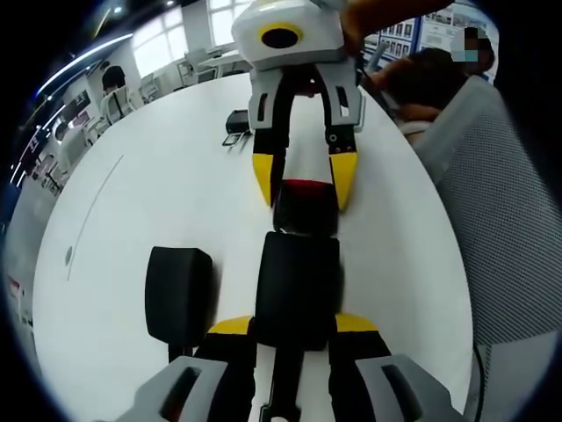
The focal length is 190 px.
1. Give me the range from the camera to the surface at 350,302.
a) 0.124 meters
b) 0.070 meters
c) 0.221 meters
a) 0.124 meters
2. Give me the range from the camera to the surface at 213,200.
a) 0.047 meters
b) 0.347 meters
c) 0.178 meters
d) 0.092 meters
c) 0.178 meters
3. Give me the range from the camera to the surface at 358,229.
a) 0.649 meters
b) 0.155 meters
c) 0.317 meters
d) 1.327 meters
b) 0.155 meters
